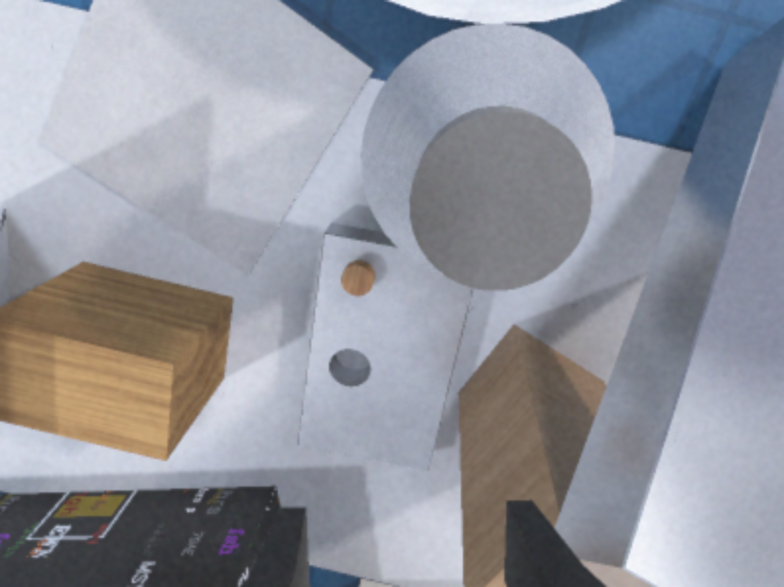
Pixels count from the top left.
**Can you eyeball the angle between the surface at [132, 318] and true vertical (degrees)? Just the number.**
0

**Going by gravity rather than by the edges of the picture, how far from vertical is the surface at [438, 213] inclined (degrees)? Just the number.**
90

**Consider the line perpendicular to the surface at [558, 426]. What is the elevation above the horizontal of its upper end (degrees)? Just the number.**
0

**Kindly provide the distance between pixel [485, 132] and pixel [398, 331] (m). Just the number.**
0.17

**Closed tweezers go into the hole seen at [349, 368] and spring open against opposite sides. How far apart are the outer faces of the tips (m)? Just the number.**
0.02

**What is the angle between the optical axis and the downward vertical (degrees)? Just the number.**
22

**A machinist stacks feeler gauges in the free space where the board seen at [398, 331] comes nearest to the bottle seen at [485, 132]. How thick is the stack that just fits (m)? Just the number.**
0.02

